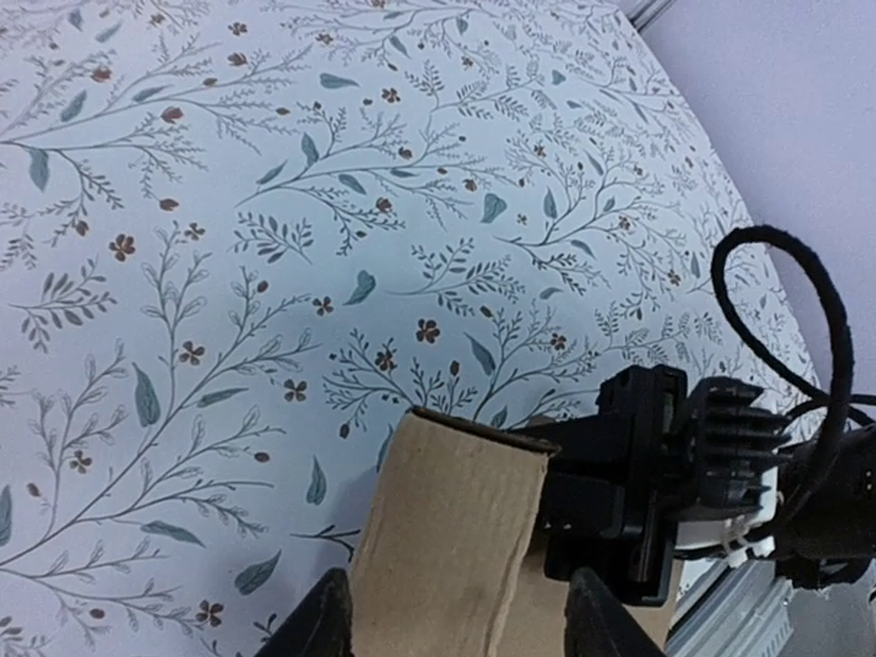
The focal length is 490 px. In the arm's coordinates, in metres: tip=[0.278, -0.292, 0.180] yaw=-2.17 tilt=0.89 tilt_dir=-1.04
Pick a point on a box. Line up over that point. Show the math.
Box: at (458, 611)
Where the gripper would land: (385, 570)
Error right in the image: about 0.021 m
Error up in the image: about -0.013 m
Image right, in the arm's axes = (cos(yaw), sin(yaw)) = (cos(-2.17), sin(-2.17)) = (-0.564, -0.826)
Image up, in the arm's axes = (-sin(yaw), cos(yaw)) = (0.826, -0.564)
Move = error right * image right + error up * image up = 0.021 * (-0.564, -0.826) + (-0.013) * (0.826, -0.564) = (-0.023, -0.010) m
New position = tip + move = (0.278, -0.292) + (-0.023, -0.010) = (0.255, -0.302) m
Length of the move = sqrt((-0.023)^2 + (-0.010)^2) = 0.025 m
Lined up before the move (within 0.02 m)? 0.025 >= 0.02, so no
